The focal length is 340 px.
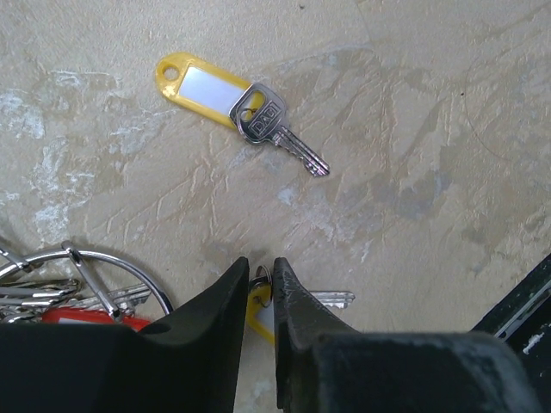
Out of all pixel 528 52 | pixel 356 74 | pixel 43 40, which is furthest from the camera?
pixel 528 52

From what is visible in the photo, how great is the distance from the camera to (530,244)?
0.630 ft

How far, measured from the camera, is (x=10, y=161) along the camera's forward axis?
0.425ft

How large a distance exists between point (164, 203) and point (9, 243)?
2.40 inches

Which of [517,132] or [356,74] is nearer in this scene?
[356,74]

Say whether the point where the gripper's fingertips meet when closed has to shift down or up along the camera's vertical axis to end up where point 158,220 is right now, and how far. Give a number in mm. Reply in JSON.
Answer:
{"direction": "up", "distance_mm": 20}

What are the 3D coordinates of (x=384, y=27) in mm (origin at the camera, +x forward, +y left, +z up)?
(164, -52, 90)

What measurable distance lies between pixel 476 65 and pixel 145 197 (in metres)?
0.182

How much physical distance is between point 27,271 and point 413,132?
0.183m

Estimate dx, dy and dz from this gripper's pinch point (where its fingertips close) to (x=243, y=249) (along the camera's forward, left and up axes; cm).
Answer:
(0.4, 0.8, 0.6)

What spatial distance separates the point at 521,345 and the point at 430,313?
0.066m

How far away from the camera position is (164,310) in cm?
14.2

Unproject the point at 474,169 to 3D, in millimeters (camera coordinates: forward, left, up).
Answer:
(181, -106, 21)

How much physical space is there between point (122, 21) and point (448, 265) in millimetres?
194

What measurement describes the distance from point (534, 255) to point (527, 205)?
30 millimetres

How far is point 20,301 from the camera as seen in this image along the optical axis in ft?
0.424

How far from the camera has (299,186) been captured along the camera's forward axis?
15.7cm

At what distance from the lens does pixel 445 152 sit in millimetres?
176

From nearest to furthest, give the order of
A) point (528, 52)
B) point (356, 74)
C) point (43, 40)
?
1. point (43, 40)
2. point (356, 74)
3. point (528, 52)

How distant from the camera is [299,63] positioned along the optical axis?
15.5cm

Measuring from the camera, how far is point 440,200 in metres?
0.176

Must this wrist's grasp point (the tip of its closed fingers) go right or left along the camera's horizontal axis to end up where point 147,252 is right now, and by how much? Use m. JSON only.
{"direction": "left", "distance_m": 0.048}

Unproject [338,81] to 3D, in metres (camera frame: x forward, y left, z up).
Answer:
(0.160, -0.028, 0.061)

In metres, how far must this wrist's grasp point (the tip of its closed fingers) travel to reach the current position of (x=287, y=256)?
0.015

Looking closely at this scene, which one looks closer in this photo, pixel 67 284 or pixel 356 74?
pixel 67 284

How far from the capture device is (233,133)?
0.149 metres

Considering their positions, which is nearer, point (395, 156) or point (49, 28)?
point (49, 28)
